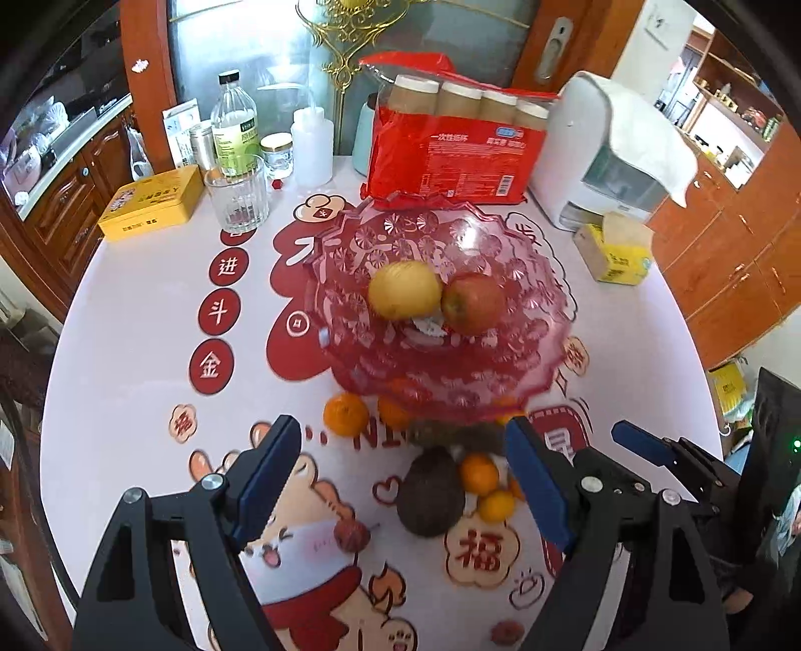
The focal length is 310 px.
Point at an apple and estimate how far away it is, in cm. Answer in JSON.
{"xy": [474, 299], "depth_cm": 30.9}
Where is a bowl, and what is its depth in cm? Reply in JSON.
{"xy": [435, 371], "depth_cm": 29.8}
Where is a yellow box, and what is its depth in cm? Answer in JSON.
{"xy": [616, 249], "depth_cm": 40.9}
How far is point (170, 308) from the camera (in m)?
0.30
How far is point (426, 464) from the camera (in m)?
0.24
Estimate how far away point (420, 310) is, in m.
0.29
